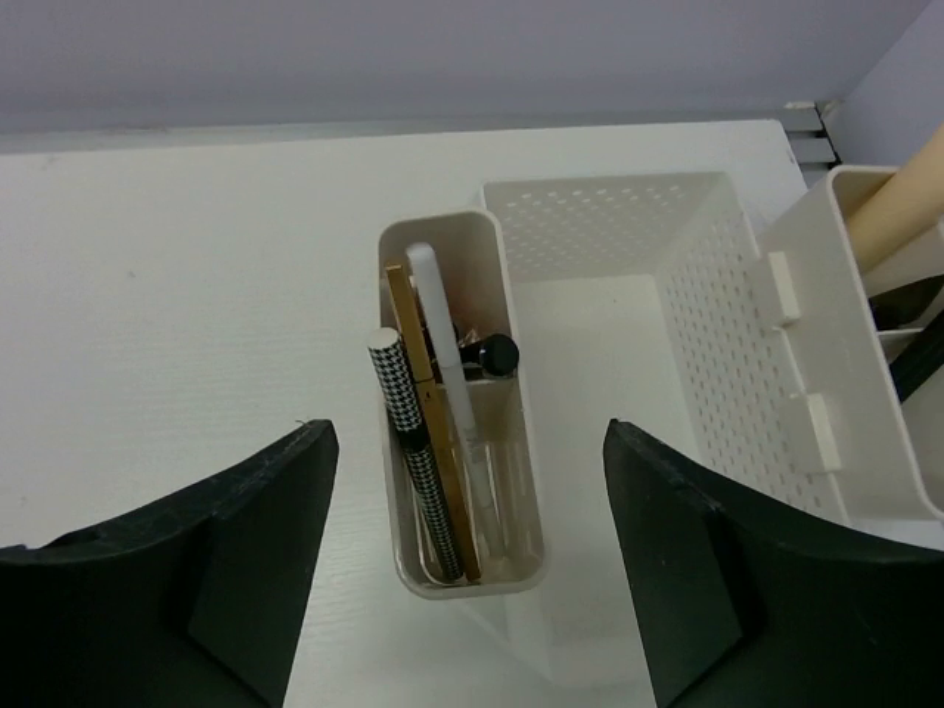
can u tell if the gold stick at [410, 332] is left or right of gripper

left

How far does the TCP still need to travel forward to reach the level of the houndstooth pencil at [412, 450], in cm?

1.4

What direction, left or right, puts the gripper in line with the houndstooth pencil at [412, 450]?

left

Do you need to move left to be aligned with the white perforated box at [723, 317]? Answer yes or no.

no

How far must the end effector move forward until its tips are level with the white pencil at [446, 347], in cm?

2.9

Is the tan stick at [893, 207] inside 40 cm of the manipulator's finger tips? Answer yes or no.

yes

